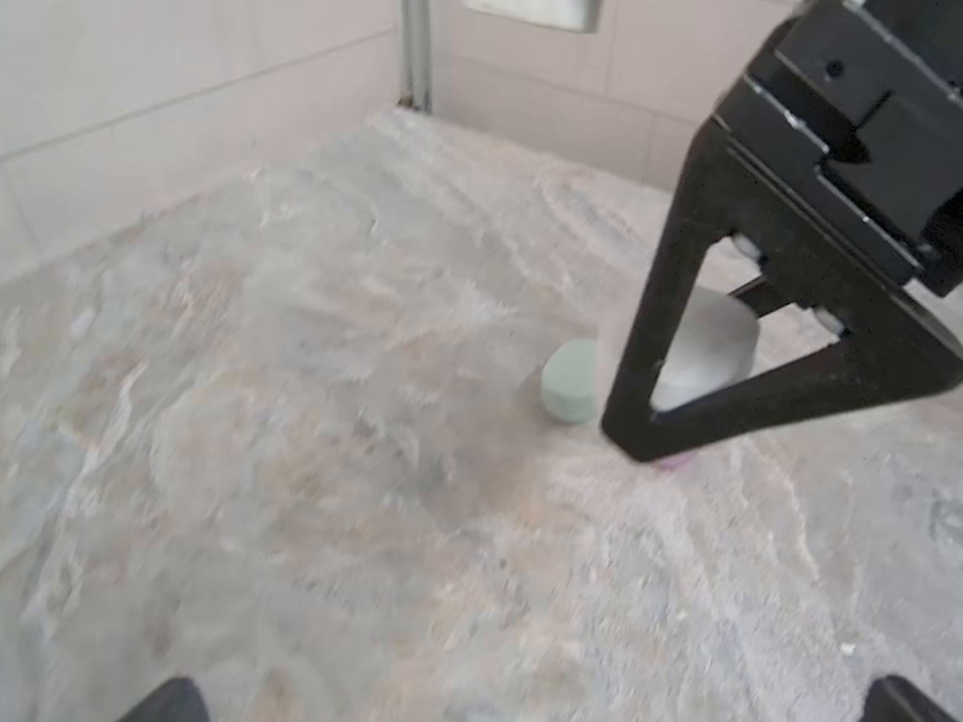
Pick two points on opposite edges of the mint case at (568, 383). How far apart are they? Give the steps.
Real size ≈ 5.8 cm
Edges: (568, 340), (568, 423)
Apparent size = 423 - 340 = 83 px
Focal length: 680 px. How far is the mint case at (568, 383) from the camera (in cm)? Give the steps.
Distance = focal length * real size / apparent size = 680 * 5.8 / 83 = 47.5 cm
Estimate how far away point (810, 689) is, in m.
0.305
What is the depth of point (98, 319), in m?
0.495
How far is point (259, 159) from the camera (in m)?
0.719
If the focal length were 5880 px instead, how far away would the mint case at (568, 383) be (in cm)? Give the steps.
Distance = focal length * real size / apparent size = 5880 * 5.8 / 83 = 410.9 cm
